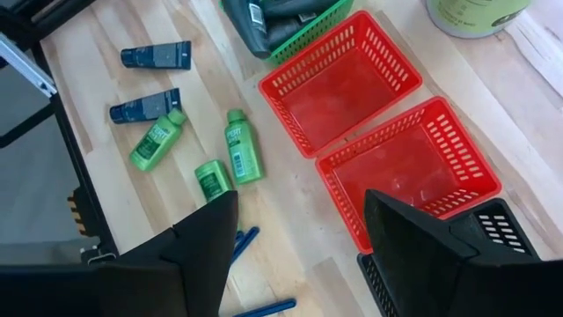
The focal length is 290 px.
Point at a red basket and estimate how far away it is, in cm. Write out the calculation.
Pixel: (350, 75)
Edge pixels: (311, 43), (365, 121)
Apparent span = sqrt((365 - 311)**2 + (121 - 43)**2) = 95 px
Actual span ~ 11.7 cm
Distance from the camera = focal length * actual span / apparent span = 290 * 11.7 / 95 = 35.7 cm
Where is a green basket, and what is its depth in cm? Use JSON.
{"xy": [332, 16], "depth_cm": 34.5}
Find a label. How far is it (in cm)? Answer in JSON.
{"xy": [478, 17], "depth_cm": 31.1}
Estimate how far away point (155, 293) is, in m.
0.048
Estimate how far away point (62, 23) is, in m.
0.495
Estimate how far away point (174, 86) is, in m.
0.433
